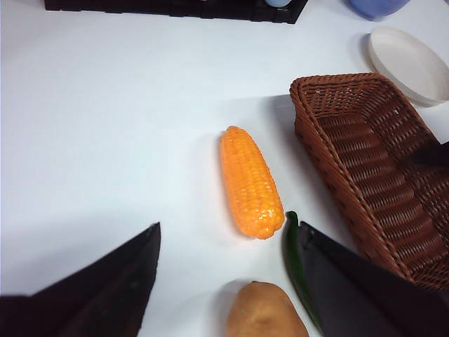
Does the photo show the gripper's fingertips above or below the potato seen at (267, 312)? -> The gripper's fingertips appear above the potato seen at (267, 312) in the photo.
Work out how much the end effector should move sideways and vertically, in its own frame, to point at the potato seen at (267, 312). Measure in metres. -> It's 0.028 m to the right and 0.113 m down.
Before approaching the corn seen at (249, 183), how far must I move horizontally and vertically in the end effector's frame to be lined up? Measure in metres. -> The alignment correction needed for the corn seen at (249, 183) in the gripper frame is 0.020 m to the right and 0.053 m down.
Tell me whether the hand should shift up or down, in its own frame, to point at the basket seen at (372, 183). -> It's down.
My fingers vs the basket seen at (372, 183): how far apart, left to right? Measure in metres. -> From here, 0.185 m to the right.
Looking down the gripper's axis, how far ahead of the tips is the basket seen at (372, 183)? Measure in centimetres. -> It's 26.7 cm.
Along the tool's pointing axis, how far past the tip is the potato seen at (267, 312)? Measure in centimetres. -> 7.2 cm along the approach axis.
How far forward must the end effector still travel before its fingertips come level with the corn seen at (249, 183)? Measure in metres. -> That'd be 0.178 m.
